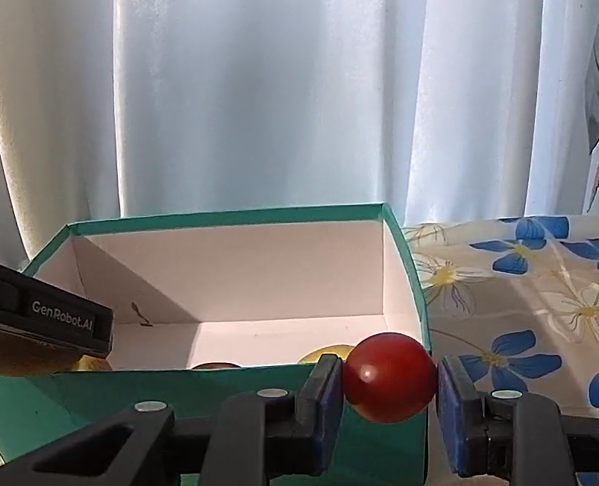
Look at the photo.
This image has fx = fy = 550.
Which is the far one, the surface at (x=108, y=384) or the small red fruit at pixel (x=389, y=376)?
(A) the small red fruit at pixel (x=389, y=376) (B) the surface at (x=108, y=384)
Answer: B
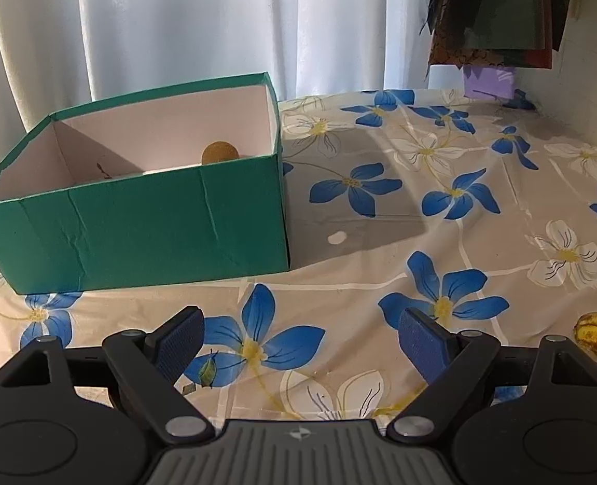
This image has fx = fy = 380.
Which is the far one, the green box at pixel (x=140, y=224) or the surface at (x=462, y=263)?
(A) the surface at (x=462, y=263) (B) the green box at pixel (x=140, y=224)
Answer: A
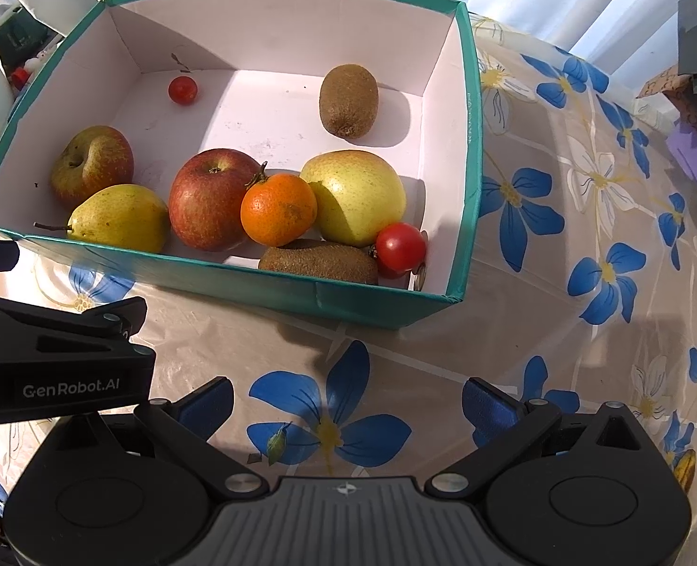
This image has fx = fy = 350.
Which is the far one, the flowered tablecloth at pixel (x=578, y=243) or the mandarin at pixel (x=279, y=209)?
(A) the mandarin (B) the flowered tablecloth
Answer: B
